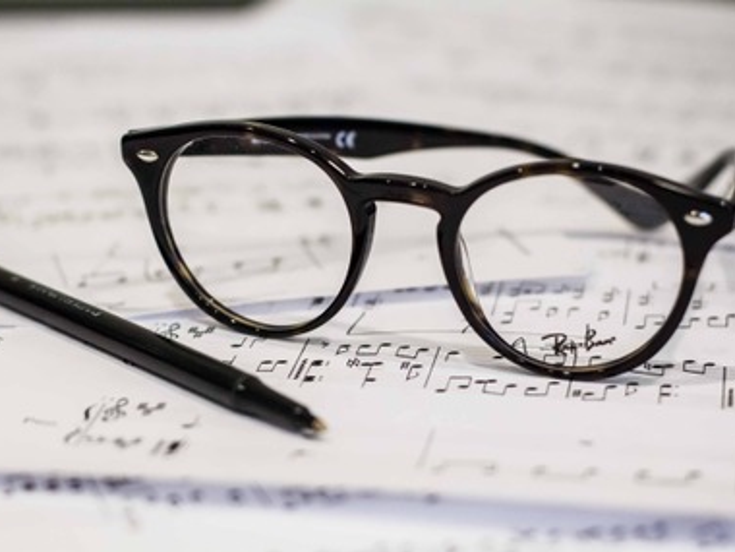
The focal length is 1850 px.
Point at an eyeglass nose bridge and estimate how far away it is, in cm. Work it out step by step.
Position in the image: (405, 190)
Endpoints: (352, 183), (451, 196)
Apparent size = √((451 − 352)² + (196 − 183)²) = 100 px
True size ≈ 2.1 cm
Depth = focal length × true size / apparent size = 1850 × 2.1 / 100 = 38.9 cm
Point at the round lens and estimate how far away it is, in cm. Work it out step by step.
Position in the image: (571, 266)
Endpoints: (459, 241), (677, 291)
Apparent size = √((677 − 459)² + (291 − 241)²) = 224 px
True size ≈ 5.3 cm
Depth = focal length × true size / apparent size = 1850 × 5.3 / 224 = 43.8 cm
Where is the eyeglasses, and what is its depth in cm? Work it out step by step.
Position in the image: (494, 233)
Endpoints: (146, 198), (703, 262)
Apparent size = √((703 − 146)² + (262 − 198)²) = 561 px
True size ≈ 13.1 cm
Depth = focal length × true size / apparent size = 1850 × 13.1 / 561 = 43.2 cm
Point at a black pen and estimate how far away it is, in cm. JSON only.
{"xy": [111, 334], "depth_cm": 39.6}
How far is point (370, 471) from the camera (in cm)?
35.4
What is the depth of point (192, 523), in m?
0.347
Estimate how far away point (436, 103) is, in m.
0.564
